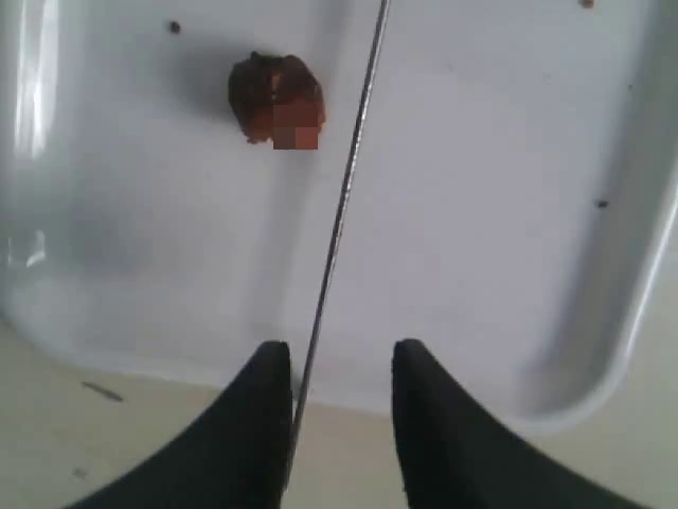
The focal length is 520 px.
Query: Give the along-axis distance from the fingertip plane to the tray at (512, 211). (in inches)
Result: Approx. 2.0 inches.
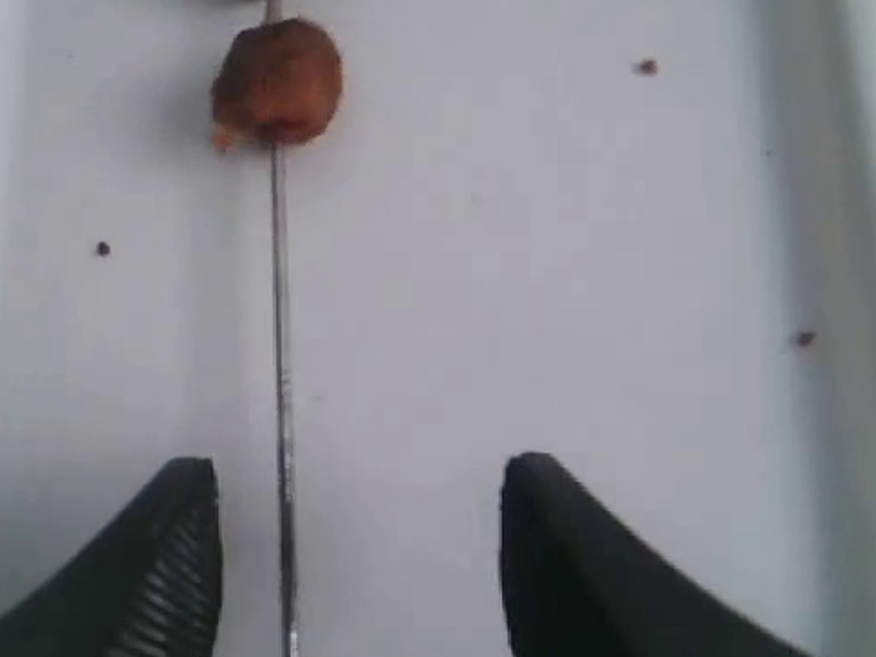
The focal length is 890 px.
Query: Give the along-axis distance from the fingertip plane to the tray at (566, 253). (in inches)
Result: Approx. 2.2 inches.
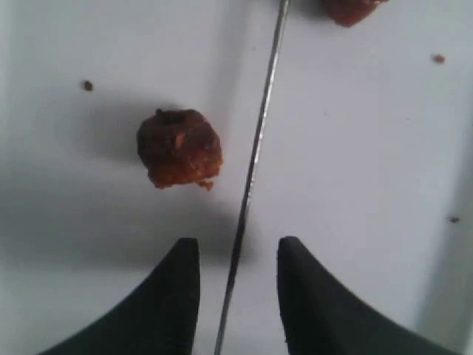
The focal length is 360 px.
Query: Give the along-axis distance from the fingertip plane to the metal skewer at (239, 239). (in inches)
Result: Approx. 0.5 inches.
